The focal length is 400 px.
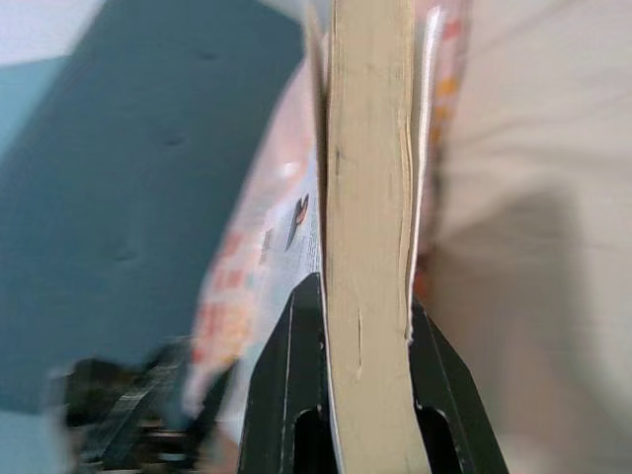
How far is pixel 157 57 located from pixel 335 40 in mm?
876

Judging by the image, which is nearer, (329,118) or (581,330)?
(329,118)

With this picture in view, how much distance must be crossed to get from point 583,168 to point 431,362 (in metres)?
0.201

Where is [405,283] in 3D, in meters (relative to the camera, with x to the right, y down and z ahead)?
(0.016, 0.009, 0.071)

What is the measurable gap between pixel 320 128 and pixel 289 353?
44mm

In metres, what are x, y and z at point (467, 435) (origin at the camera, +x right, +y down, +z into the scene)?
(0.023, 0.031, 0.062)

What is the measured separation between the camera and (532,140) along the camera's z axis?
0.261 m

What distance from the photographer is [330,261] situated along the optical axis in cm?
7.1

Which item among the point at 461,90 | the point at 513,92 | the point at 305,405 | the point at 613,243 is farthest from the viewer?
the point at 461,90

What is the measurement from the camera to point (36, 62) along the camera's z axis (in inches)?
32.49

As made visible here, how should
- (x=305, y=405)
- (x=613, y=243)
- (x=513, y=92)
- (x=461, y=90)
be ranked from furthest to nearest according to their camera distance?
(x=461, y=90)
(x=513, y=92)
(x=613, y=243)
(x=305, y=405)

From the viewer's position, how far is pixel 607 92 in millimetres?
220

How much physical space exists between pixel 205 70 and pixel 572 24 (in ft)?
2.390

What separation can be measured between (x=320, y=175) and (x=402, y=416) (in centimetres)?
4.4

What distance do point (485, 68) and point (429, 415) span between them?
1.127 feet

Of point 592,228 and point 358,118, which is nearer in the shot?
point 358,118

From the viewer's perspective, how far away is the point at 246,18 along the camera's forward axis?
89.8cm

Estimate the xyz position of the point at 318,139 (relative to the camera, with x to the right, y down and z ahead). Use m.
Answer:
(0.001, -0.018, 0.081)

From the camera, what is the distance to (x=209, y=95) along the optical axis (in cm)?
82.8

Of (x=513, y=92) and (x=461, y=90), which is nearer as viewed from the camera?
(x=513, y=92)

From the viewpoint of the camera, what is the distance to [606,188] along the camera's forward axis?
0.201 metres

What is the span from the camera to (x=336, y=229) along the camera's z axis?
7.2 centimetres

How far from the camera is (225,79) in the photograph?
842 millimetres
